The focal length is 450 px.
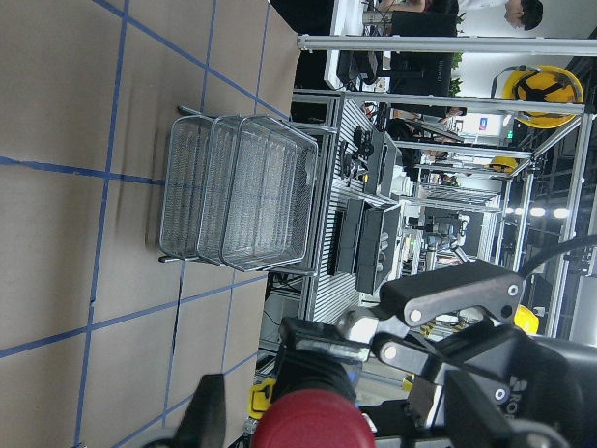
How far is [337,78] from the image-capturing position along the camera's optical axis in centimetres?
198.8

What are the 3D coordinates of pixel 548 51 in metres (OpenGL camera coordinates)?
(0.606, 0.419, -1.088)

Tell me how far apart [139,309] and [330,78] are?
1.413 m

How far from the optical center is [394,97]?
1834mm

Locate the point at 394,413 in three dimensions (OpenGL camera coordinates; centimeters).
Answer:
(4.6, -9.2, -21.6)

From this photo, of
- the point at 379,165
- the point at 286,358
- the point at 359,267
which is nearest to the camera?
the point at 286,358

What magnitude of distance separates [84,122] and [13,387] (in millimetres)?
367

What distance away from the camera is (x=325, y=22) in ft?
6.301

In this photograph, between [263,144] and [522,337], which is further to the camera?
[263,144]

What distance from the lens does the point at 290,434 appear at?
0.157 meters

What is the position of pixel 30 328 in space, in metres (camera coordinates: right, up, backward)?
(-0.357, -0.140, -0.593)

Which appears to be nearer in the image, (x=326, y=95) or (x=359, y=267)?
(x=326, y=95)

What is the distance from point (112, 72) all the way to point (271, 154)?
0.328m

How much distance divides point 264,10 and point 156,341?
0.798 metres

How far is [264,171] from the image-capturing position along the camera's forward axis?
0.866 metres

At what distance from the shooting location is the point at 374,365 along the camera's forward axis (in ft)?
0.923

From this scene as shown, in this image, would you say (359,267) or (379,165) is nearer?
(359,267)

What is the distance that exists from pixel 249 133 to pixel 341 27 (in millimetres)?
1355

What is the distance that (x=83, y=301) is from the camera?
67.6 cm

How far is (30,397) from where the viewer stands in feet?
1.994

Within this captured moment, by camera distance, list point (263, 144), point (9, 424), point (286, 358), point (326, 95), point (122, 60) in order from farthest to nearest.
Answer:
1. point (326, 95)
2. point (263, 144)
3. point (122, 60)
4. point (9, 424)
5. point (286, 358)

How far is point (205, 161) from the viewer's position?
773 millimetres

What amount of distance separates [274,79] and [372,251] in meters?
1.106
